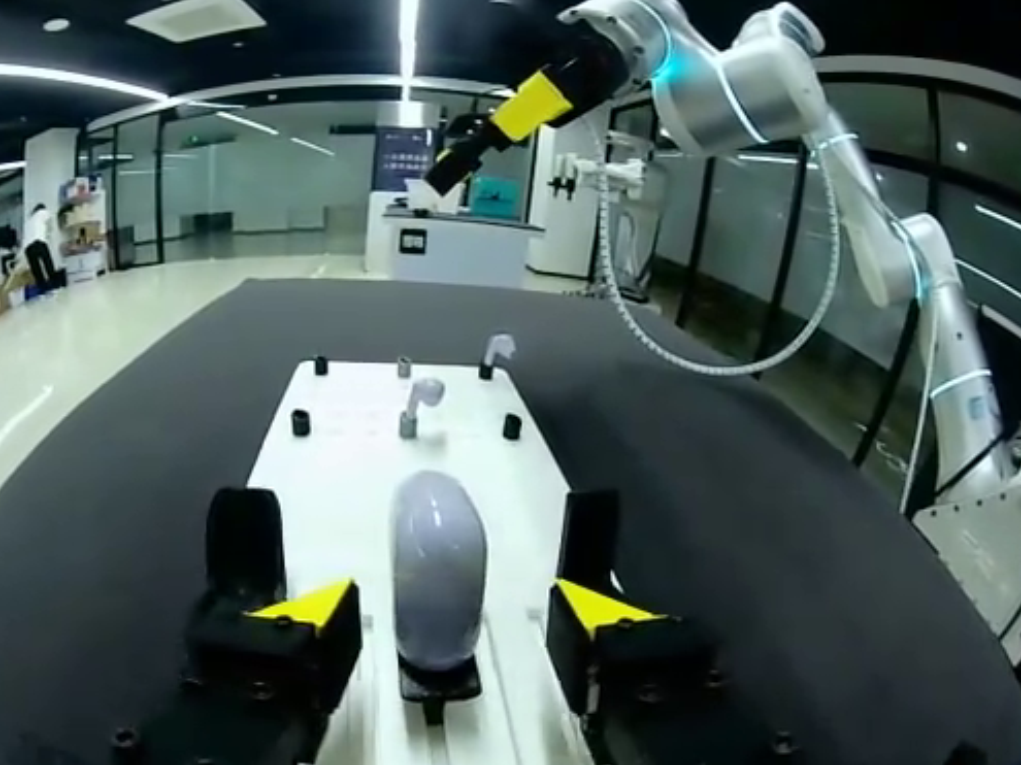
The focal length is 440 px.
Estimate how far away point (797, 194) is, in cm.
195.5
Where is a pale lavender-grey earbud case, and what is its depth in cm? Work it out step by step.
Location: (438, 566)
Opposite edges: (392, 570), (483, 570)
Span in the image = 483 - 392 = 91 px
Physical span ≈ 2.0 cm
Distance from the camera = focal length × physical span / span in the image = 440 × 2.0 / 91 = 9.7 cm
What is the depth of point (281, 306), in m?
0.497
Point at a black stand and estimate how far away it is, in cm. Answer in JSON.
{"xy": [440, 689], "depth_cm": 9.5}
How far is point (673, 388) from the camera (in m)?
0.377
